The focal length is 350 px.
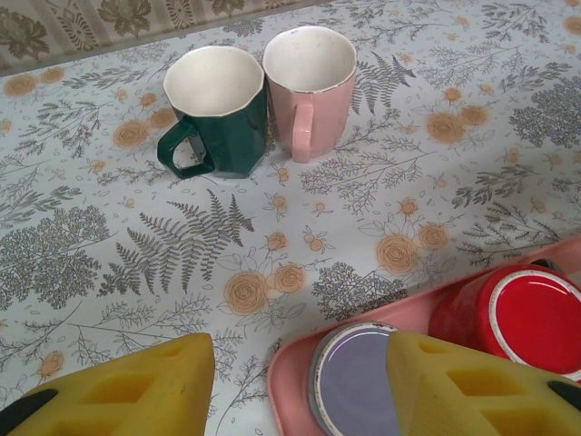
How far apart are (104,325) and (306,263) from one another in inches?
7.47

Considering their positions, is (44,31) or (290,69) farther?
(44,31)

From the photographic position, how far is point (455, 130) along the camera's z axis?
0.407m

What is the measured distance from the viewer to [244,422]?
277 millimetres

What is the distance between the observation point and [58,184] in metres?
0.382

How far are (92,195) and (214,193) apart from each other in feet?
0.432

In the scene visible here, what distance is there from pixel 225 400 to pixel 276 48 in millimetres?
304

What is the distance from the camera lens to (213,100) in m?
0.343

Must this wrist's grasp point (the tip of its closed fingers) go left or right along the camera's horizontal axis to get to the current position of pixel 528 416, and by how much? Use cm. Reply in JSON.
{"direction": "right", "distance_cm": 3.7}

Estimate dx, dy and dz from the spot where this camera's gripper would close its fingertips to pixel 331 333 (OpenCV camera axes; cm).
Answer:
(2.4, 4.4, 14.7)

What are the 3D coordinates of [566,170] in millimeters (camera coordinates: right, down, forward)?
(296, -52, 380)

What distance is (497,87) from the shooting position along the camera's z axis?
436 mm

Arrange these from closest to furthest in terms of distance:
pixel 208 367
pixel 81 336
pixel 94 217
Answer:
pixel 208 367, pixel 81 336, pixel 94 217

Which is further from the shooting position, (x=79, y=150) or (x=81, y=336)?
(x=79, y=150)

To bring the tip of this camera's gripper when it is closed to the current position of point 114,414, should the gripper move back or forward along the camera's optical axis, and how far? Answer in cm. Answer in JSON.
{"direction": "back", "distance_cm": 3.6}

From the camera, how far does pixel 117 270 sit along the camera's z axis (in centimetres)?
33.6

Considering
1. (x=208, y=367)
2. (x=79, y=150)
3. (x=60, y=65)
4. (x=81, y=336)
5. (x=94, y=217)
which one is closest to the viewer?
(x=208, y=367)

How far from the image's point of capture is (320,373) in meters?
0.212

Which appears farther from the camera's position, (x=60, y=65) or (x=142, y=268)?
(x=60, y=65)

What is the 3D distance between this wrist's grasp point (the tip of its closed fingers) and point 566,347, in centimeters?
21.5

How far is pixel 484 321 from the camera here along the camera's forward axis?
0.740 feet

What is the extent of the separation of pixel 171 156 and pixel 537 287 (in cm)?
28.4

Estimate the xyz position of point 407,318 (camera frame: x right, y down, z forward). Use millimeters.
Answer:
(98, 86, 305)

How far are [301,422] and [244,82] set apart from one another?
0.292 m

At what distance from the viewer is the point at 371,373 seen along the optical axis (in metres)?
0.211

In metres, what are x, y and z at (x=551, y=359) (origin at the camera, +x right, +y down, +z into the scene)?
(0.159, 0.086, 0.215)

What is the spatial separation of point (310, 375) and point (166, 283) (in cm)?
17.4
